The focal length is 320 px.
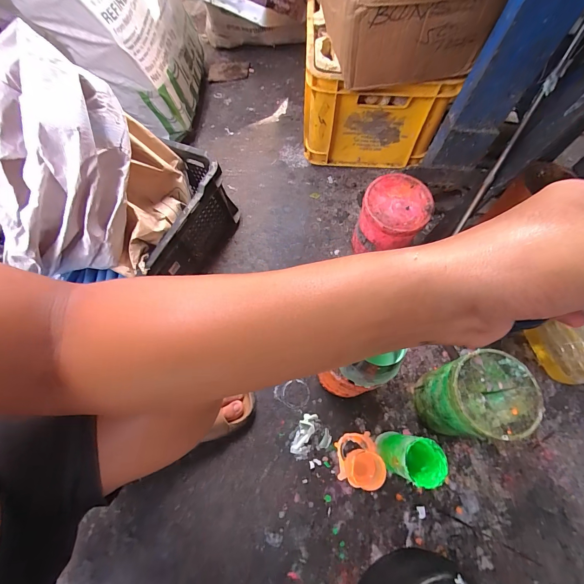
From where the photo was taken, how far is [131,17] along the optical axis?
2.328ft

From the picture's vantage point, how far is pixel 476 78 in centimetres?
55.6

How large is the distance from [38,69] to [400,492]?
0.89 meters

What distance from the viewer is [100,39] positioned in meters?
0.69

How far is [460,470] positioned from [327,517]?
0.27 meters

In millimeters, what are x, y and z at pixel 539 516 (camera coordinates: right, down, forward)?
(444, 402, 565)

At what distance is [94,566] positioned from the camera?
57.5 cm

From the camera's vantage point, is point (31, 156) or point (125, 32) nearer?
point (31, 156)

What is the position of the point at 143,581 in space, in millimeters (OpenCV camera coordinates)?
(-259, 504, 549)

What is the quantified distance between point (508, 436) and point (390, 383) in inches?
9.04

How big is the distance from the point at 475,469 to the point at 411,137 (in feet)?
2.46

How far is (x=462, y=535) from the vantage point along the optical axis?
1.817 feet

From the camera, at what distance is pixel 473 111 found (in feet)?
1.95

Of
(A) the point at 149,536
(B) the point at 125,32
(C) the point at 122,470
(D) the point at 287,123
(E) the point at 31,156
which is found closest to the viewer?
(C) the point at 122,470

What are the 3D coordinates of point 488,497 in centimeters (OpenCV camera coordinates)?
(35.8, 37.5, 57.5)

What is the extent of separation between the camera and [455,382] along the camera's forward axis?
0.48 metres

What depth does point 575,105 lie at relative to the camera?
480mm

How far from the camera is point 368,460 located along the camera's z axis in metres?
0.59

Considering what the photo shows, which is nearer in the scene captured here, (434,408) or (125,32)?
(434,408)

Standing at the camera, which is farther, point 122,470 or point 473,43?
point 473,43

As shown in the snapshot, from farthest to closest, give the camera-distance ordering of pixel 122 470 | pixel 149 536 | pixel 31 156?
pixel 149 536, pixel 31 156, pixel 122 470

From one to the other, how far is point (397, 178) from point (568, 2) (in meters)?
0.32

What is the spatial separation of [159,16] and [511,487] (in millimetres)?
1337
